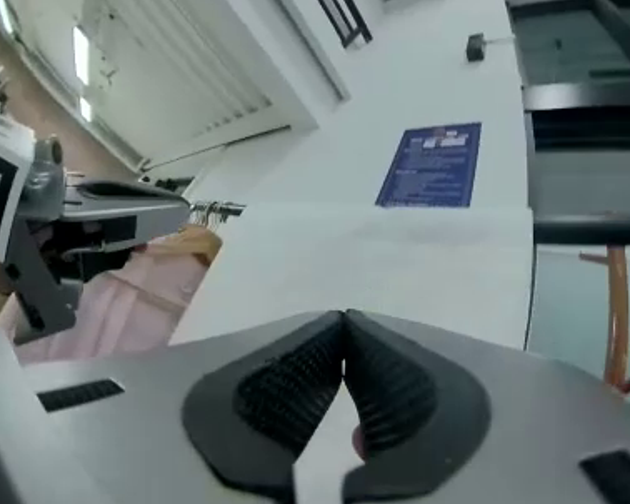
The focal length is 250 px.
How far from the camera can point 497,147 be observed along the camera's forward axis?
1.904 feet

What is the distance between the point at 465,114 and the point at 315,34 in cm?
94.8

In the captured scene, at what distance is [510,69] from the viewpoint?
0.659 metres

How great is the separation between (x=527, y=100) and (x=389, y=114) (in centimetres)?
70.7

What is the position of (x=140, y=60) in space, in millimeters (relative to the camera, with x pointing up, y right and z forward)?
(1781, -1857, 1845)

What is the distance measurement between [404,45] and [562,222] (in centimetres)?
189.1

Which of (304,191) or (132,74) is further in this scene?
(132,74)

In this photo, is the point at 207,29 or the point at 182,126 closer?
the point at 207,29

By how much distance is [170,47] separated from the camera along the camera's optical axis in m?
1.540

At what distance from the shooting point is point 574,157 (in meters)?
0.733

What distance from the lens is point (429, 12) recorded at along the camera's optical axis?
143.0 centimetres

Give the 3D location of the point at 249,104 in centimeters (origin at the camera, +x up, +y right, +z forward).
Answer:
(120.5, -58.9, 186.0)

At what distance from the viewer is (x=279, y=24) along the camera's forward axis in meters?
0.971

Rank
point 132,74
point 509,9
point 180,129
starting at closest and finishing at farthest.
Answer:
point 509,9
point 132,74
point 180,129

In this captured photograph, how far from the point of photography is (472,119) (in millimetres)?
679

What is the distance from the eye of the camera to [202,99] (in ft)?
6.763

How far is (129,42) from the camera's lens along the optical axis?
1635mm

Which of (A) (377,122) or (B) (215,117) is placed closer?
(A) (377,122)

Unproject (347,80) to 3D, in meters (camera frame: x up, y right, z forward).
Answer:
(1.021, 0.180, 1.278)

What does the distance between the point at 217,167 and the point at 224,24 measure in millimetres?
1246

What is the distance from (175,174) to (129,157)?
207.4cm

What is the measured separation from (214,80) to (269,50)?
1081mm

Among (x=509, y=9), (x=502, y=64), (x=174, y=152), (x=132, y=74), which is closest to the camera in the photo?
(x=502, y=64)
